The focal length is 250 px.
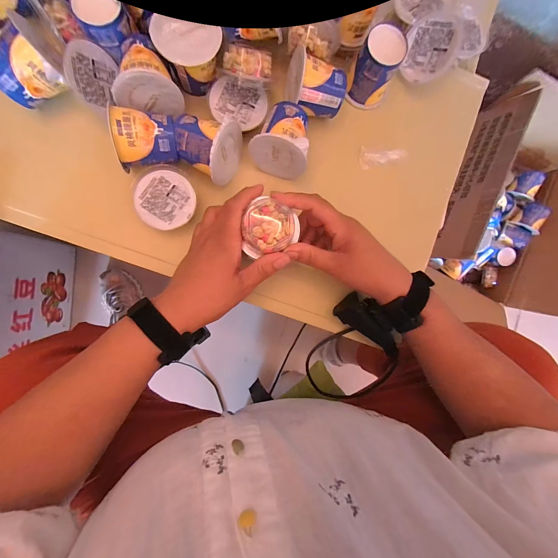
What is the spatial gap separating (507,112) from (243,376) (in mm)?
893

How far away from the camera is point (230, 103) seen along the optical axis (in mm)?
303

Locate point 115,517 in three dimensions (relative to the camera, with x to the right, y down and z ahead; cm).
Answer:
(-11.2, 16.4, 17.4)

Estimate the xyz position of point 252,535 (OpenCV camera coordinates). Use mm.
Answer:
(-16, 160, 158)

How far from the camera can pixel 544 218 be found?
1.932 feet

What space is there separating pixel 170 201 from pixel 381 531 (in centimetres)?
33.9

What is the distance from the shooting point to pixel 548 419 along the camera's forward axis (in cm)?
23.1

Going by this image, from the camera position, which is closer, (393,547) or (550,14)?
(393,547)

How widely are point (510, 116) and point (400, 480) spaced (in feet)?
2.403

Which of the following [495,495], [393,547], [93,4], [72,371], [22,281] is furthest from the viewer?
[22,281]

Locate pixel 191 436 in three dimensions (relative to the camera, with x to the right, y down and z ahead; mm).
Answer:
(-78, 139, 224)

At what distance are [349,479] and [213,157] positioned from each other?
30.8 cm

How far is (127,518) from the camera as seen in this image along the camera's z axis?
169 millimetres

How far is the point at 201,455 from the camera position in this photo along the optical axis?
203 millimetres

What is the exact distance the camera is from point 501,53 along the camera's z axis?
70.5cm

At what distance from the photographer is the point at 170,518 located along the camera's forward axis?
0.545 feet

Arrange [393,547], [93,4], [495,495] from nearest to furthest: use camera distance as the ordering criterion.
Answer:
[393,547]
[495,495]
[93,4]

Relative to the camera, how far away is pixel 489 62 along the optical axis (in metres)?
0.743

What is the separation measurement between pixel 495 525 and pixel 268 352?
0.609 metres

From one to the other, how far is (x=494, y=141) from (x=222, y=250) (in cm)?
65.3

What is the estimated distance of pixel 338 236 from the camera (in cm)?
25.9

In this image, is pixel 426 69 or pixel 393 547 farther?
pixel 426 69

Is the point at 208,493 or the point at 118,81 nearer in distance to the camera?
the point at 208,493
